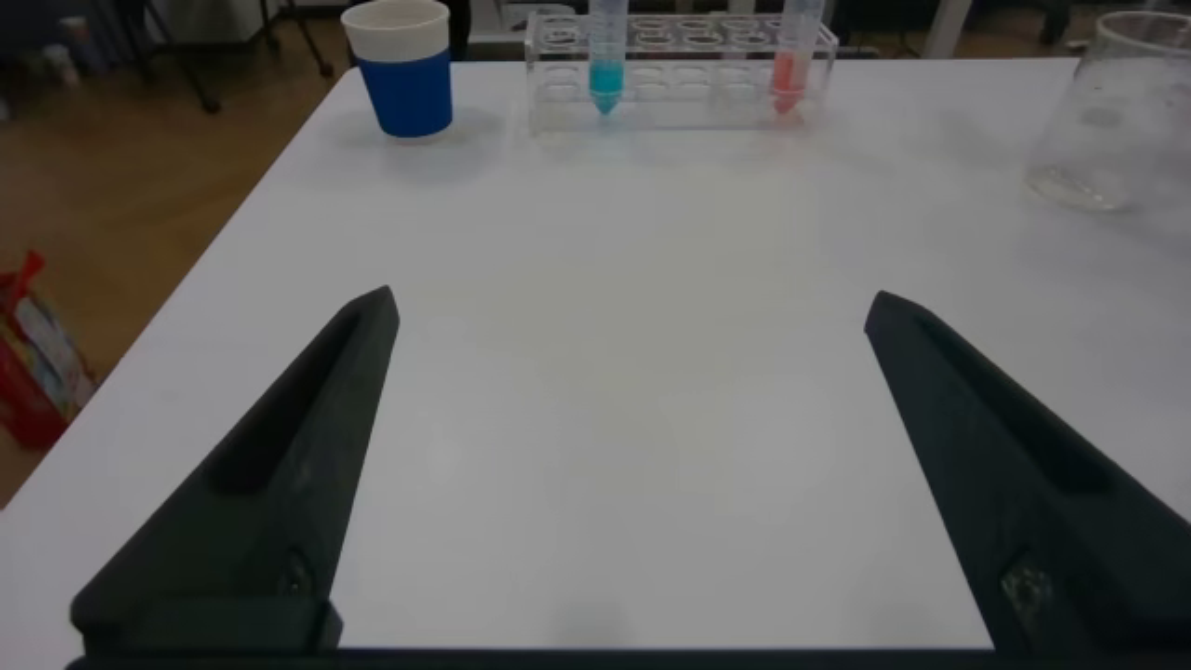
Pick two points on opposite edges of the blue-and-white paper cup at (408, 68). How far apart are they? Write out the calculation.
Real size ≈ 6.5 cm
Edge pixels: (359, 70), (448, 68)
Size in pixels = √((448 - 359)² + (70 - 68)²) = 89 px
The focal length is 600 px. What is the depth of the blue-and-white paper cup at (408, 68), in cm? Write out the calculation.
Distance = focal length · real size / size in pixels = 600 · 6.5 / 89 = 43.8 cm
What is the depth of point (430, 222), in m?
0.402
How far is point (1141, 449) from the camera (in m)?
0.271
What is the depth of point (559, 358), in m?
0.313
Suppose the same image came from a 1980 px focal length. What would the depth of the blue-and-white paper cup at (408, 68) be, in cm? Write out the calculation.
Distance = focal length · real size / size in pixels = 1980 · 6.5 / 89 = 144.6 cm
